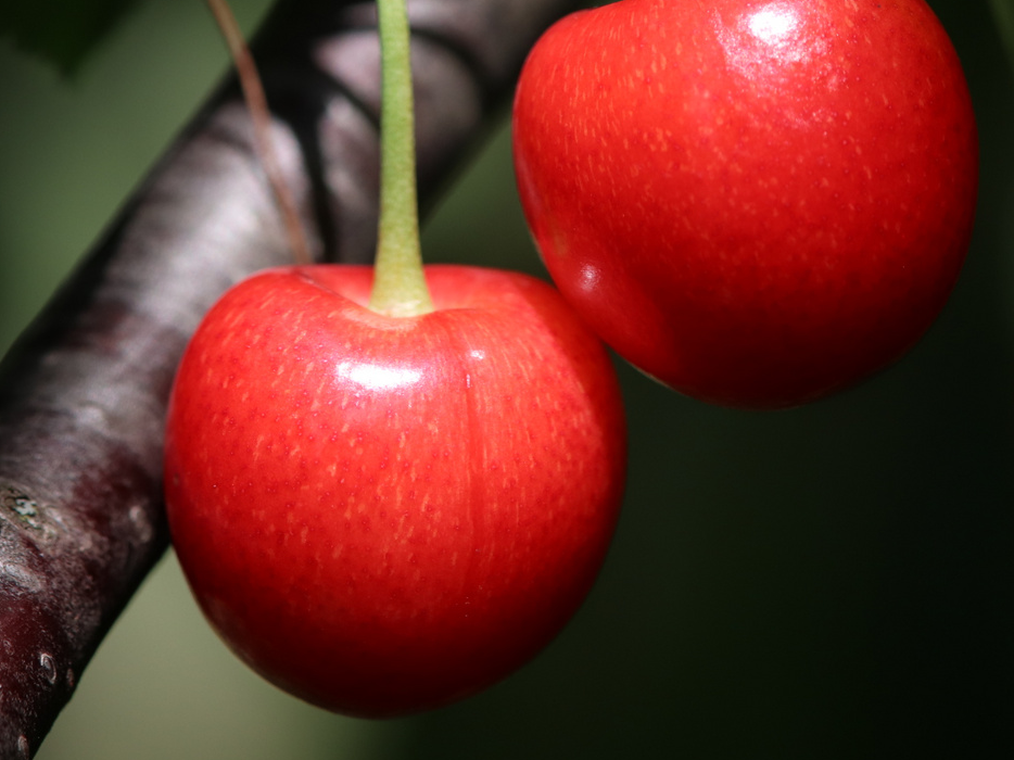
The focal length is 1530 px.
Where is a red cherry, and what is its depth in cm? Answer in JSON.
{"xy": [390, 481], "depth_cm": 6.8}
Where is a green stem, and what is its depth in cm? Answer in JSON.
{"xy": [392, 8], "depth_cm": 7.5}
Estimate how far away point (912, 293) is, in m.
0.070
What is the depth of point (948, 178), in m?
0.070
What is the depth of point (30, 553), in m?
0.071
